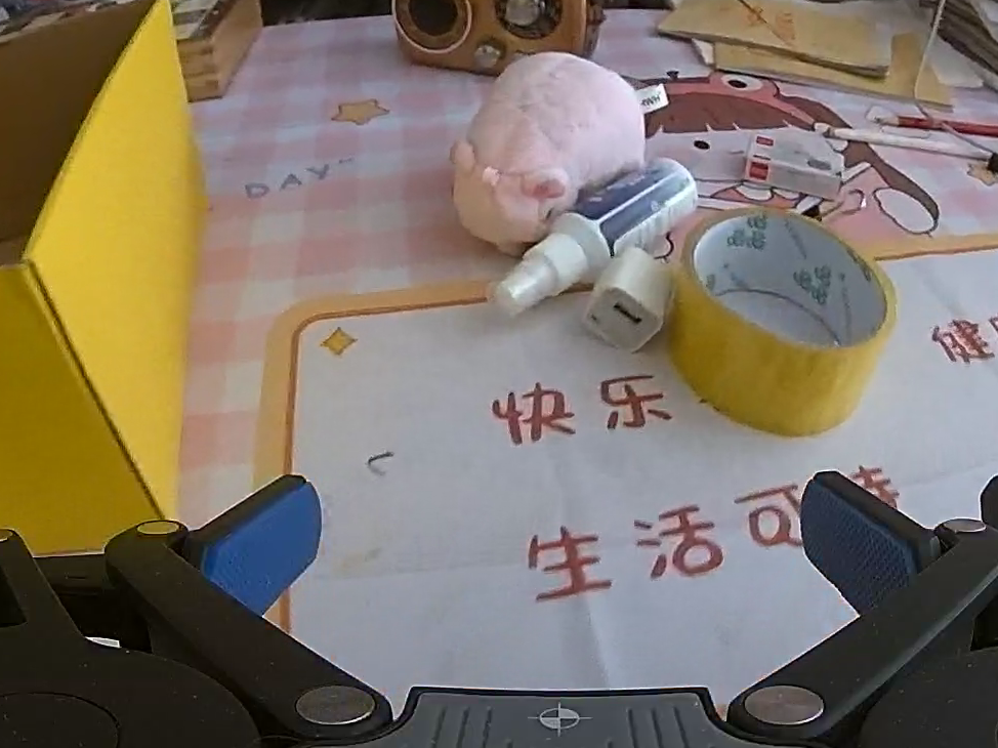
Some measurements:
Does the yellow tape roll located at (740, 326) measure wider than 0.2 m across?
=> no
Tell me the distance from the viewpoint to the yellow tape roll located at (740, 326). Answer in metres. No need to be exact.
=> 0.26 m
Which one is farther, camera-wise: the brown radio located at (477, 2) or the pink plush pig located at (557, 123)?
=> the brown radio
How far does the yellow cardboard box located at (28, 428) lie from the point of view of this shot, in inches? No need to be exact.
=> 7 in
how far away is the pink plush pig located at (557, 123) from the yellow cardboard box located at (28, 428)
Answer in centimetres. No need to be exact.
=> 24 cm
